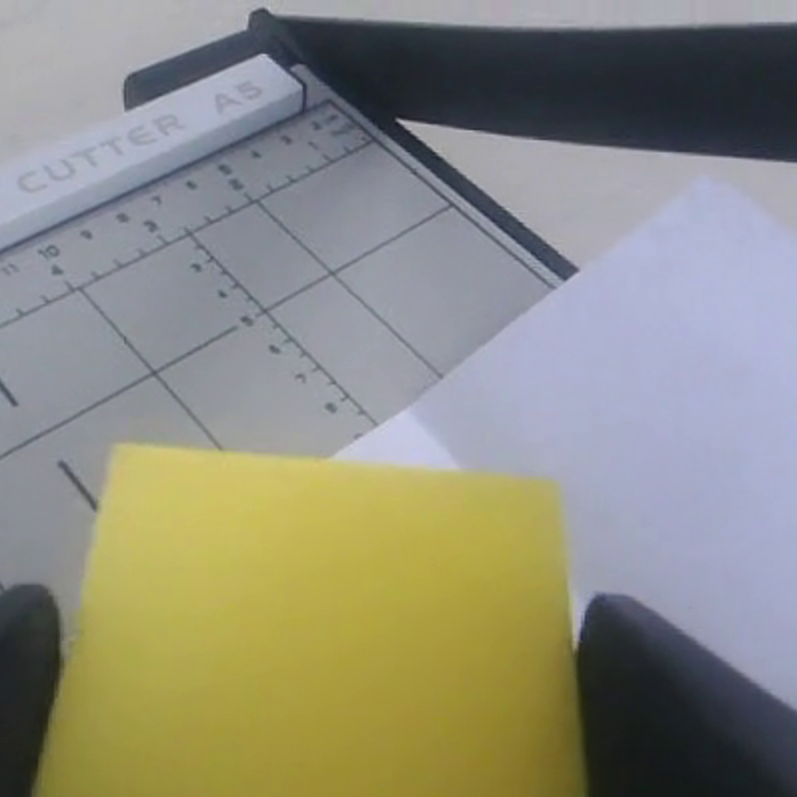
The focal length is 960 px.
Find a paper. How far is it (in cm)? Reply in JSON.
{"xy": [311, 759], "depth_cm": 10.5}
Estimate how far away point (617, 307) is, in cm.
21.4
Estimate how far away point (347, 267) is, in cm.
23.0
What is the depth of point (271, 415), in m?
0.20
